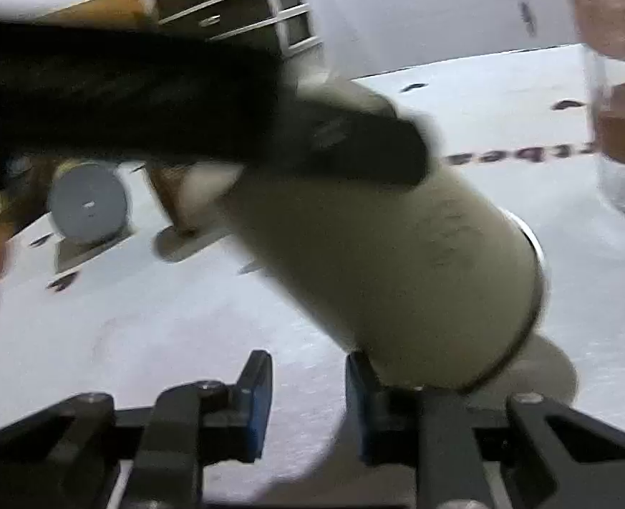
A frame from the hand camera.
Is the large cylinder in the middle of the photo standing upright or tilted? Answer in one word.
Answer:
Tilted
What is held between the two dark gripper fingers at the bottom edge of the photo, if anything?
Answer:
Nothing; the fingers are open
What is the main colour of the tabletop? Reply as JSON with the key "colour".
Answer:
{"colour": "white"}
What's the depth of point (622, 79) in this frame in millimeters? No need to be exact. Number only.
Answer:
201
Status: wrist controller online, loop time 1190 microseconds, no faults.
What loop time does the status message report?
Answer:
The reported loop time is 1190 microseconds.
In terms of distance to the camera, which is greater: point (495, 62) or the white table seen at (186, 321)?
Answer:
point (495, 62)
